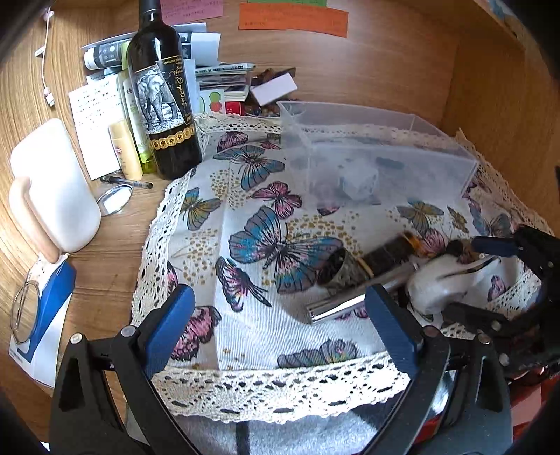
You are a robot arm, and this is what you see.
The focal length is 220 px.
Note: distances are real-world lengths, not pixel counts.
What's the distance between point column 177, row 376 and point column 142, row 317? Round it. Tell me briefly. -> Around 5 cm, point to point.
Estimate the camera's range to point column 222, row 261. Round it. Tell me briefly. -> Close to 15 cm.
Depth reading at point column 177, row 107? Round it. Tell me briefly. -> Looks like 21 cm.
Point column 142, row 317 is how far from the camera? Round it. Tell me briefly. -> Roughly 13 cm.
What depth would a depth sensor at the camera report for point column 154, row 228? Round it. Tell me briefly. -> Roughly 19 cm from the viewpoint.
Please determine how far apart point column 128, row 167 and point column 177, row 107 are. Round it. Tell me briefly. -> ~12 cm
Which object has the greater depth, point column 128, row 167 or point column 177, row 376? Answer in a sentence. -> Point column 128, row 167 is further away.
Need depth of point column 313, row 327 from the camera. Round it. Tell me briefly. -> Approximately 13 cm.
